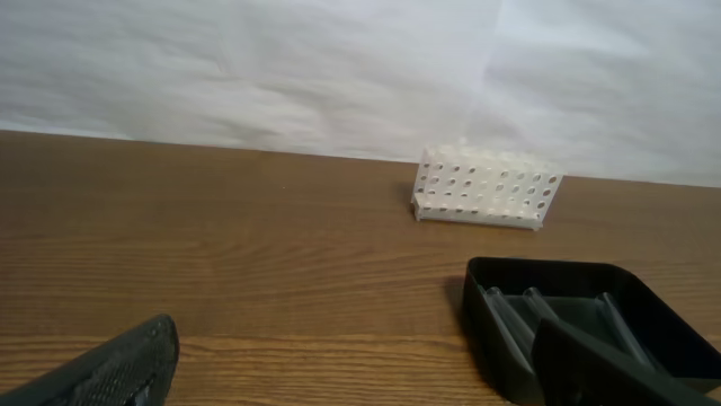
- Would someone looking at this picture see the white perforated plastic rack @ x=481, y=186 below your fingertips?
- no
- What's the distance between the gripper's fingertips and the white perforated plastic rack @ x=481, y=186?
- approx. 16.7 in
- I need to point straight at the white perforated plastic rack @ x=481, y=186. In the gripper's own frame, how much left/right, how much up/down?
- right by 6.2 in, down by 4.7 in
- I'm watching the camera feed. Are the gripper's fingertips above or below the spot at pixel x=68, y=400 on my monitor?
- above
